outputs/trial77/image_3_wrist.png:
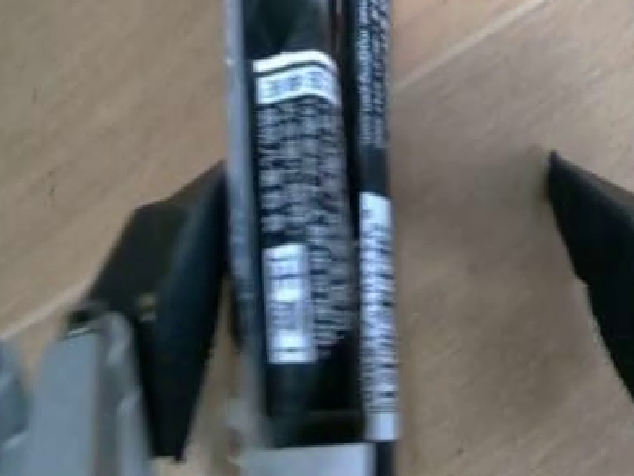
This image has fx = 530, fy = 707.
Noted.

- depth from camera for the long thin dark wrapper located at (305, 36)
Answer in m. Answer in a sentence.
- The range from the camera to the long thin dark wrapper located at (305, 36) is 0.118 meters.
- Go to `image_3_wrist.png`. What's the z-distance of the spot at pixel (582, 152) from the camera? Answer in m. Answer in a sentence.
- From the look of it, the spot at pixel (582, 152) is 0.129 meters from the camera.
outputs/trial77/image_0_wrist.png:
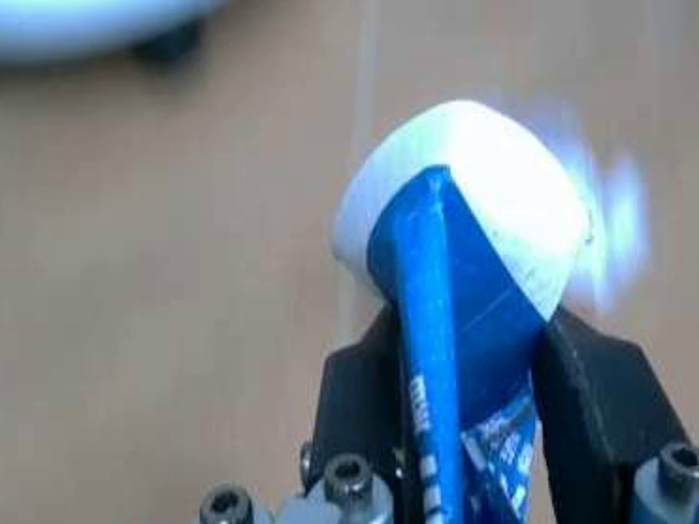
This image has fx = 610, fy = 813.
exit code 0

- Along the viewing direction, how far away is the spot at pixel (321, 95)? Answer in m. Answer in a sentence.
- The distance between the lens and the spot at pixel (321, 95) is 0.481 meters.
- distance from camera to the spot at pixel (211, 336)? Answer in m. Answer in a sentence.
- The distance between the lens and the spot at pixel (211, 336) is 0.364 meters.
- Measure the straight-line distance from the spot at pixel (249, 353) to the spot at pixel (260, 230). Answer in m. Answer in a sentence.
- As the crow flies, the spot at pixel (249, 353) to the spot at pixel (260, 230) is 0.076 meters.
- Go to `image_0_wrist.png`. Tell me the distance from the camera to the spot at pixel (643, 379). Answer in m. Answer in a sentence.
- The depth at the spot at pixel (643, 379) is 0.105 meters.
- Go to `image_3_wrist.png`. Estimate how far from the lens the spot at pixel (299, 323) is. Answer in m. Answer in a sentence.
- The camera's distance to the spot at pixel (299, 323) comes out to 0.114 meters.
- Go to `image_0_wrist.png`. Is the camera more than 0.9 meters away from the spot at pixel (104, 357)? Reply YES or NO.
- NO.
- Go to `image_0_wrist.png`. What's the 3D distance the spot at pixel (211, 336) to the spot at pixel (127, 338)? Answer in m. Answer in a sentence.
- The actual distance between the spot at pixel (211, 336) and the spot at pixel (127, 338) is close to 0.051 meters.
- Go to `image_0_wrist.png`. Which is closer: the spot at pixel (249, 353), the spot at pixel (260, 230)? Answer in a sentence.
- Comparing how far the spot at pixel (249, 353) and the spot at pixel (260, 230) are from the camera, the nearer is the spot at pixel (249, 353).
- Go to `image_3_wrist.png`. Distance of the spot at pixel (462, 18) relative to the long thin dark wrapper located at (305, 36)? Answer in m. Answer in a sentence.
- The 3D distance between the long thin dark wrapper located at (305, 36) and the spot at pixel (462, 18) comes to 0.047 meters.
